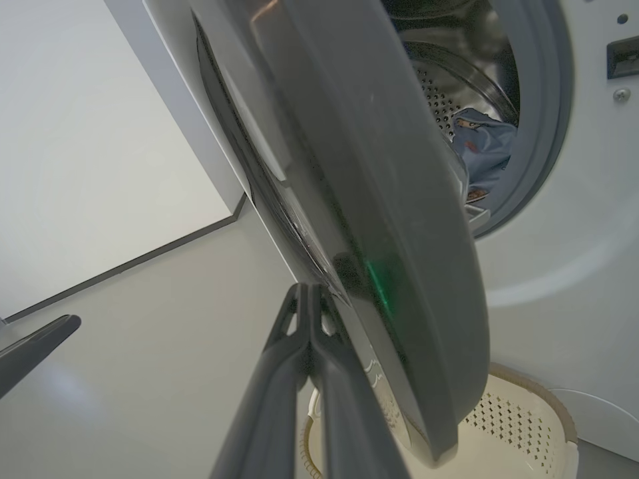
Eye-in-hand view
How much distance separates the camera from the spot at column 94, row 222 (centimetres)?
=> It's about 150 cm away.
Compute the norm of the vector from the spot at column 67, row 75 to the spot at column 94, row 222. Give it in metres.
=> 0.66 m
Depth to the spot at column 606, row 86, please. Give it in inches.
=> 8 in, roughly.
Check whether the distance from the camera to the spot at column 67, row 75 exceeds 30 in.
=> Yes.
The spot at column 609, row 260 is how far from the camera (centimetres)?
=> It's roughly 25 cm from the lens.
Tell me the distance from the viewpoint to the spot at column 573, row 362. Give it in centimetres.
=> About 33 cm.
